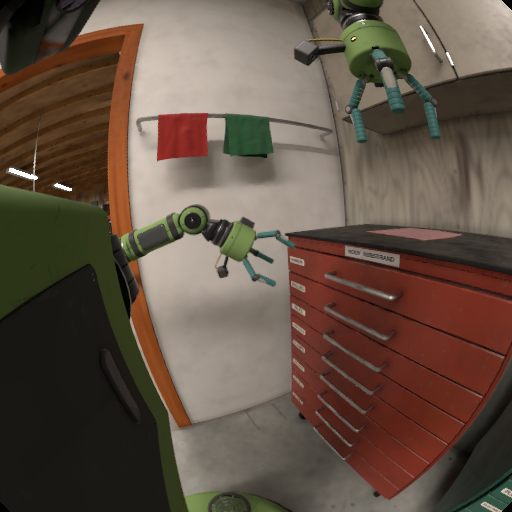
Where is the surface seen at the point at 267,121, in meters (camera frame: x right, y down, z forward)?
(0.045, -0.524, 0.719)

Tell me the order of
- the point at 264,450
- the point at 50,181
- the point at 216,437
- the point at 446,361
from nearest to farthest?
the point at 446,361
the point at 264,450
the point at 216,437
the point at 50,181

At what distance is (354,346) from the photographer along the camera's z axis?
48.7cm

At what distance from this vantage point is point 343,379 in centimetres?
53.3

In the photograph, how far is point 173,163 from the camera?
717 millimetres

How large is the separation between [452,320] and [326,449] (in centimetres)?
92.7

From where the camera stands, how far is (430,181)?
0.59 metres

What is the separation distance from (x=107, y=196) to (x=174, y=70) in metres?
8.76

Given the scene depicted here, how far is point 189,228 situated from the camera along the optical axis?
0.43m

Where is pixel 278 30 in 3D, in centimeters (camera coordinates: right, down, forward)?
(13.3, -132.9, 74.9)

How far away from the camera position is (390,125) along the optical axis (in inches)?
24.02

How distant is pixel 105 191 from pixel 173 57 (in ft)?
28.85

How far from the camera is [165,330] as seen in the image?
0.80 metres

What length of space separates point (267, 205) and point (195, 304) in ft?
1.68

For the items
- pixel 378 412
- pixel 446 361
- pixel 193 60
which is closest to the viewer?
pixel 446 361

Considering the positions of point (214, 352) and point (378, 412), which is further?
point (214, 352)

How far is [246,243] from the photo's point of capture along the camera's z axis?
45.4 centimetres

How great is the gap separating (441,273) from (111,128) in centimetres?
106.0

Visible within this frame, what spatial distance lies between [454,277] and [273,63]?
3.891 ft

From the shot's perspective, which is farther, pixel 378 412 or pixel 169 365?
pixel 169 365

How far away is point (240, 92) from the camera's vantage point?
0.76m

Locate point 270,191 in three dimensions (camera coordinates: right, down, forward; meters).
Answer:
(0.062, -0.277, 0.889)

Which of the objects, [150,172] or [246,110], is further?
[246,110]
